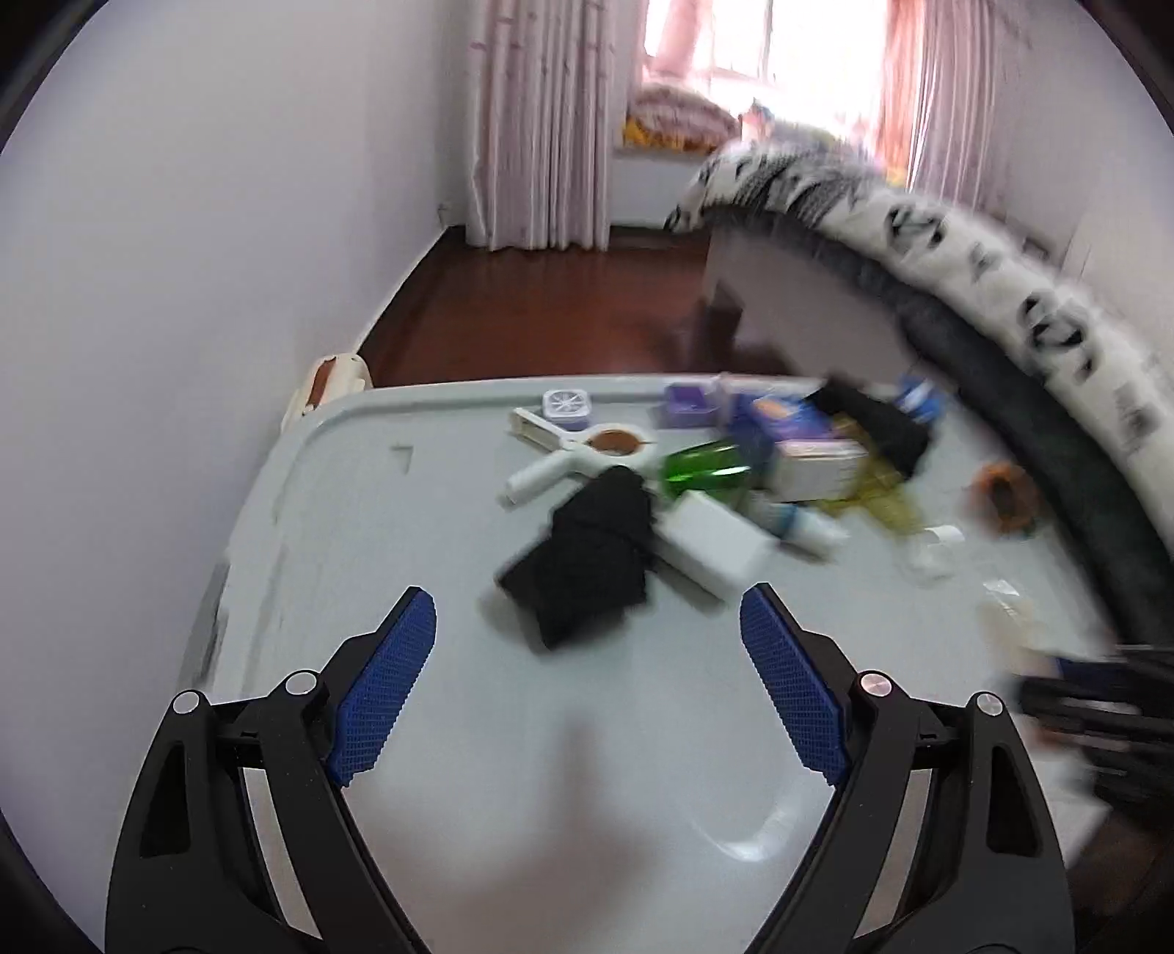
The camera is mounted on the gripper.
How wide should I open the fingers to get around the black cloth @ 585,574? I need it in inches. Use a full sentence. The black cloth @ 585,574 is approximately 2.8 inches in width.
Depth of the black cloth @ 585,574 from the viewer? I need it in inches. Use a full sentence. The distance from the camera to the black cloth @ 585,574 is 7.7 inches.
